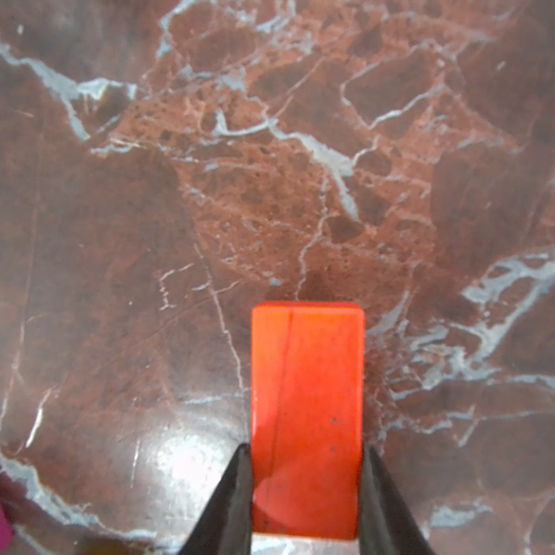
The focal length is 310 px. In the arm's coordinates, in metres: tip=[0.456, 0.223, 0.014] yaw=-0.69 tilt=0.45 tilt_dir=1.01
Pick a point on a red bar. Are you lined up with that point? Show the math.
Red bar: at (307, 385)
Where the gripper would land: (304, 457)
Error right in the image ≈ 0.002 m
Error up in the image ≈ 0.025 m
Image right, in the arm's axes = (cos(yaw), sin(yaw)) = (cos(-0.69), sin(-0.69)) = (0.771, -0.637)
Image up, in the arm's axes = (-sin(yaw), cos(yaw)) = (0.637, 0.771)
Move = error right × image right + error up × image up = 0.002 × (0.771, -0.637) + 0.025 × (0.637, 0.771) = (0.017, 0.018) m
Target = tip + move = (0.456, 0.223) + (0.017, 0.018) = (0.473, 0.241) m
Length of the move = √(0.017² + 0.018²) = 0.025 m
Lined up (within 0.02 m)? 0.025 ≥ 0.02, so no
